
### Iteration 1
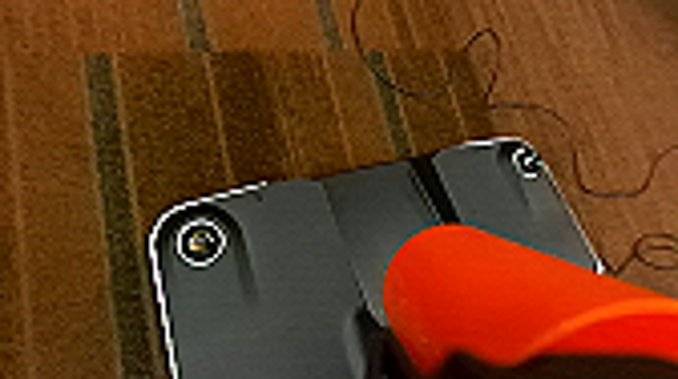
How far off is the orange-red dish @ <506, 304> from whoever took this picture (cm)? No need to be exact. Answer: The orange-red dish @ <506, 304> sits about 10 centimetres away.
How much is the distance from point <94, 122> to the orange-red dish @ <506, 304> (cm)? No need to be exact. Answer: About 78 centimetres.

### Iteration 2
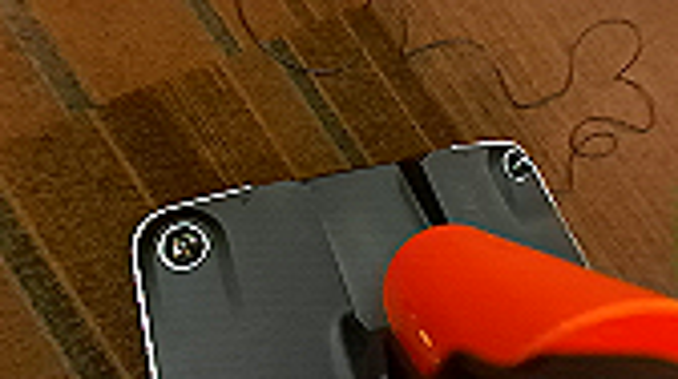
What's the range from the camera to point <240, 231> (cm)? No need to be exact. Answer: Close to 47 centimetres.
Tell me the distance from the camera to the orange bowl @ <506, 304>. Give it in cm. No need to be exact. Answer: Roughly 11 centimetres from the viewpoint.

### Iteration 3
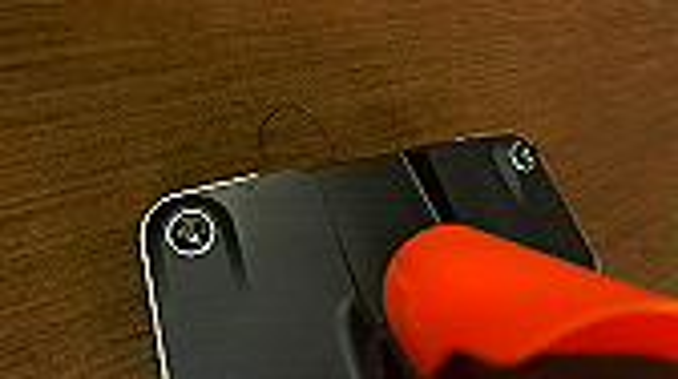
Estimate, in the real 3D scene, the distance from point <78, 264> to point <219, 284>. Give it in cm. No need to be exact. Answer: I get 38 centimetres.
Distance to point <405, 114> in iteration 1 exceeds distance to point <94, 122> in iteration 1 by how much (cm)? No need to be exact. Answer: 27 centimetres farther.

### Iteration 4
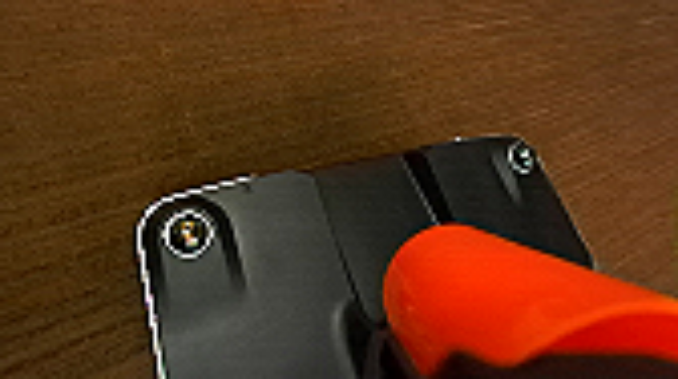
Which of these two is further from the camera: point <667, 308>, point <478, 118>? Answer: Point <478, 118> is deeper.
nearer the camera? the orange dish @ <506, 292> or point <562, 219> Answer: The orange dish @ <506, 292> is nearer.
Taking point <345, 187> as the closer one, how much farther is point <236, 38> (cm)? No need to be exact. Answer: Close to 19 centimetres.
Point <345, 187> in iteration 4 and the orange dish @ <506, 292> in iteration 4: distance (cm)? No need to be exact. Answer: The distance is about 48 centimetres.
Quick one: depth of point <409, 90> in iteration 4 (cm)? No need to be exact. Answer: About 70 centimetres from the camera.
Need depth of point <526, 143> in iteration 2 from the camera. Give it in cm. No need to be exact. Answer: Close to 109 centimetres.
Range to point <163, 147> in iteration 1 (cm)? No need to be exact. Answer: Depth: 71 centimetres.
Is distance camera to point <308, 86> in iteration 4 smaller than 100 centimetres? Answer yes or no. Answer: yes
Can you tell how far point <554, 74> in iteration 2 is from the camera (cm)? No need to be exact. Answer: Depth: 124 centimetres.
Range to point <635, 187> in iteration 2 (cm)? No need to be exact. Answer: Approximately 122 centimetres.
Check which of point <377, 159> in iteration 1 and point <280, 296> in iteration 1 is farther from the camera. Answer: The farther one is point <377, 159> in iteration 1.
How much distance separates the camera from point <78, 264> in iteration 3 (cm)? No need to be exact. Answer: Roughly 64 centimetres from the viewpoint.
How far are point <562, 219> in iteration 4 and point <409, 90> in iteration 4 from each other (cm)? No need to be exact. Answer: That's roughly 35 centimetres.
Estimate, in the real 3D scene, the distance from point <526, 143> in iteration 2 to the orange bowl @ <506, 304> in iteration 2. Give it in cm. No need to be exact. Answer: Close to 112 centimetres.
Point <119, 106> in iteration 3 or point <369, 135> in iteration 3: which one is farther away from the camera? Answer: Point <119, 106> in iteration 3 sits farther back.
